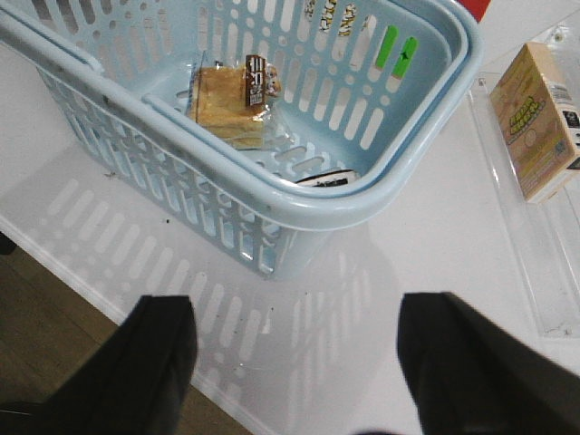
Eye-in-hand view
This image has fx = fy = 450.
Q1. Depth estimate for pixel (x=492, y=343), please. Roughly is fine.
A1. approximately 85 millimetres

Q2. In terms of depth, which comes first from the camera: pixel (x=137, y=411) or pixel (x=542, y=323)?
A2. pixel (x=137, y=411)

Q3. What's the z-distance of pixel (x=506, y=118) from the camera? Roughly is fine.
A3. approximately 512 millimetres

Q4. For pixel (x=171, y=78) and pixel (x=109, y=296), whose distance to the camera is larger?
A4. pixel (x=171, y=78)

